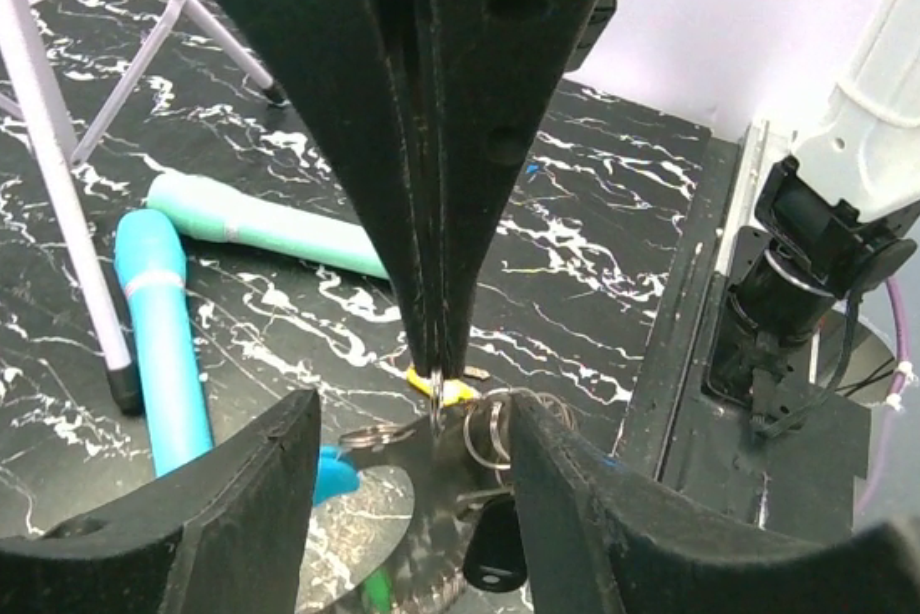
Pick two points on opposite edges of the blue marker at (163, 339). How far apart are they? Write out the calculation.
True span ≈ 3.3 cm
Opposite edges: (135, 345), (191, 334)
Span in pixels = √((191 - 135)² + (345 - 334)²) = 57 px
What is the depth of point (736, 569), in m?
0.04
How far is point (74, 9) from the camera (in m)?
0.69
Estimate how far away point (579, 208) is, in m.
0.57
